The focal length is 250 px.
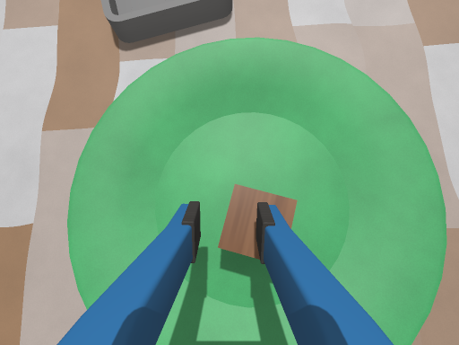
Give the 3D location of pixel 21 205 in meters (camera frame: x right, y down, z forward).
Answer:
(-0.155, 0.024, 0.189)

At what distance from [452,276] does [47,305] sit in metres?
0.274

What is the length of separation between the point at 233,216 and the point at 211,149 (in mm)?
65

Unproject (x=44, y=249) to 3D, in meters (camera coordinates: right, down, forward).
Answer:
(-0.132, 0.055, 0.182)

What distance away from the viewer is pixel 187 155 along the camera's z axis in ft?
0.622

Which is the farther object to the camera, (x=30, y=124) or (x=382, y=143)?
(x=30, y=124)

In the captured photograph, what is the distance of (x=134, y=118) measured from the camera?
0.601 ft

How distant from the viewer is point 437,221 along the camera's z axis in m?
0.157

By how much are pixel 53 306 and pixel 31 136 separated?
0.127m

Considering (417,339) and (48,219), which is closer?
(417,339)

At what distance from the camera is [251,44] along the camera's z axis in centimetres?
18.8

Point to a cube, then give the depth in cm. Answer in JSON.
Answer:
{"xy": [246, 219], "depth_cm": 14.2}

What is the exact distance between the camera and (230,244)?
5.50 inches

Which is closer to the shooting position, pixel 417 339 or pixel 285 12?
pixel 417 339

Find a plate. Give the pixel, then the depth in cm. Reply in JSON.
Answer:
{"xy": [271, 145], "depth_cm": 18.9}

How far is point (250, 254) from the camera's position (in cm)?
13.8

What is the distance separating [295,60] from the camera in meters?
0.187

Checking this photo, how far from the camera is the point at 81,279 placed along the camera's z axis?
155 mm

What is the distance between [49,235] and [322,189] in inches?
7.82
